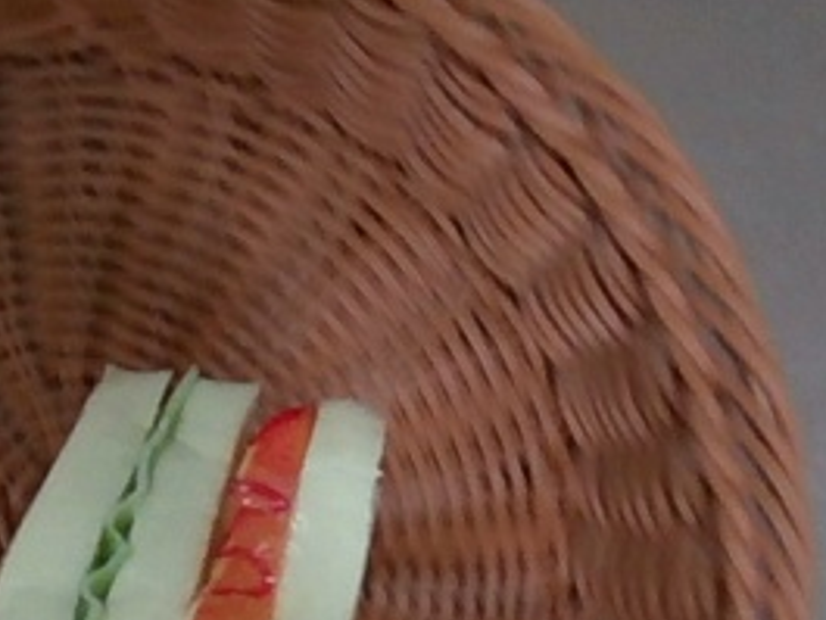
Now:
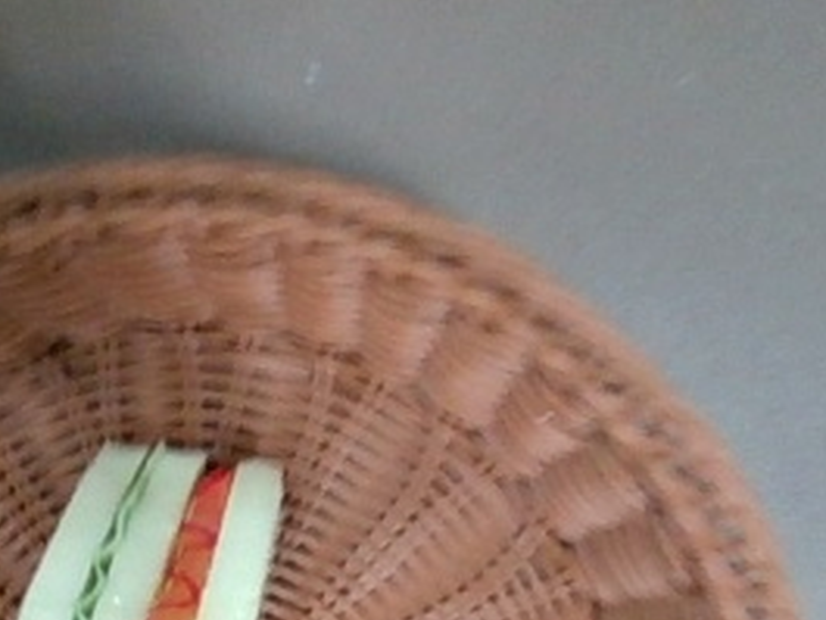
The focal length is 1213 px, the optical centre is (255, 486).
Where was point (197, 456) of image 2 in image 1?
moved
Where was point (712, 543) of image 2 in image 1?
[667, 266]
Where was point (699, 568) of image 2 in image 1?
[655, 300]
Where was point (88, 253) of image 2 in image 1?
out of view
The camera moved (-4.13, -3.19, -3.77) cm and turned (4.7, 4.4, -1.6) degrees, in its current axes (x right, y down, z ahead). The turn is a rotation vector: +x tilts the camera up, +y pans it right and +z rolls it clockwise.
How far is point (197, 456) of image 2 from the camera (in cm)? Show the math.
Same point in image 1: it moved, so can't triangulate
Depth by eye: about 28.7 cm
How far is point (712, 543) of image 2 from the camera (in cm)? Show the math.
Same point in image 1: (667, 266)
Lens distortion: small
With the camera's turn undone = (667, 266) rotated by (-4.7, -4.4, 1.6) degrees = (566, 381)
Disparity in y = 381 - 543 = -162 px
Pixels from centre = 381 - 486 = -105 px
Depth = (focal length * move down - pixels from centre * move ahead) / disparity = (1213 * (-3.19) - (-105) * (-3.77)) / (-162) = (-3869.47 - 395.85) / (-162) = -4265.32 / (-162) = 26.3 cm
